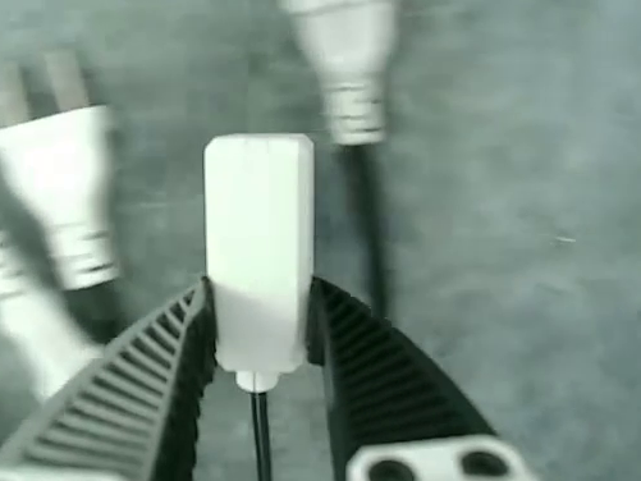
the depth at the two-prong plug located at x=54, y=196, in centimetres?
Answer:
13.0
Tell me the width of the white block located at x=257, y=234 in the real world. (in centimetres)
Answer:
2.2
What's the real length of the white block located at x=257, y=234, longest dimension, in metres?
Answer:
0.055
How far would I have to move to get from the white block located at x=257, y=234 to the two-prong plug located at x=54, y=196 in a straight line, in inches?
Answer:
1.9
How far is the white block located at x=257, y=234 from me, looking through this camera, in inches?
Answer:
4.6
